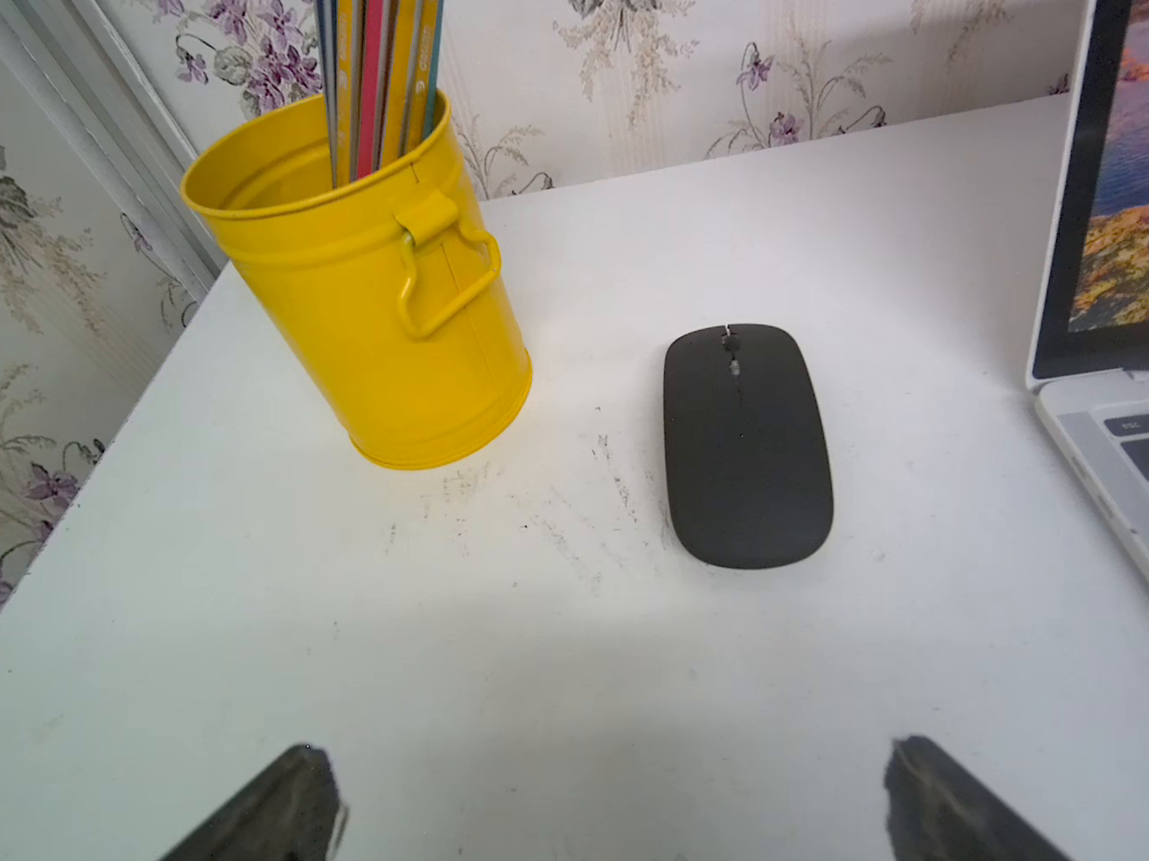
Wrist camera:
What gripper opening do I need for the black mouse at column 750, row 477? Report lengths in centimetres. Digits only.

5.5

